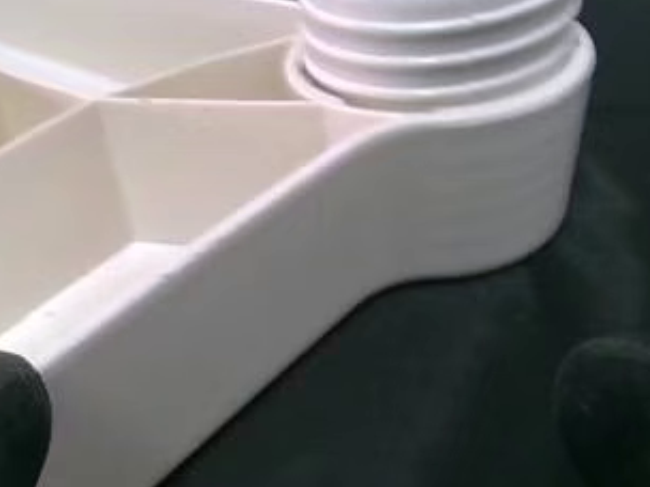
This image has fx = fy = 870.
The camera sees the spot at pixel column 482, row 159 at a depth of 13.9 cm.
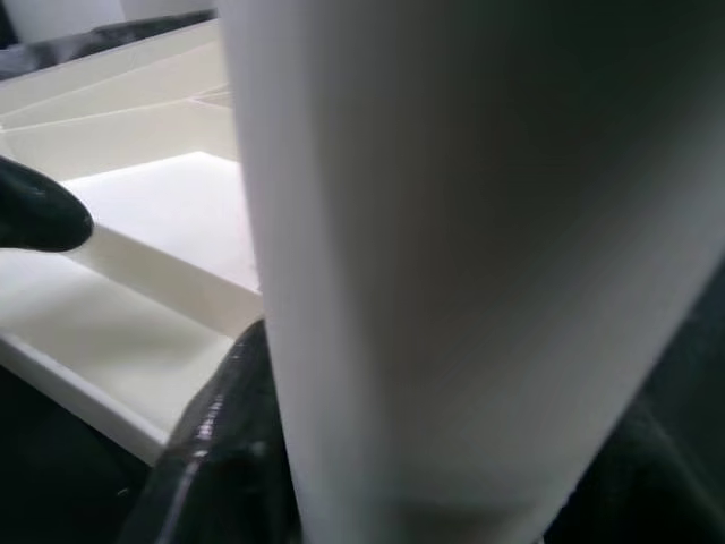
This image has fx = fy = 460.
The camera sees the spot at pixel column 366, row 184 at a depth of 4.6 cm.
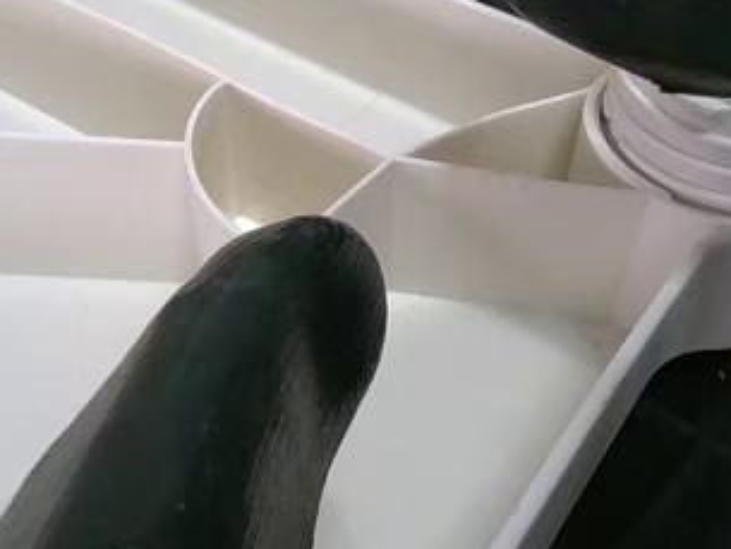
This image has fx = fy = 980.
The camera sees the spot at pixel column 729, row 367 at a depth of 18.9 cm.
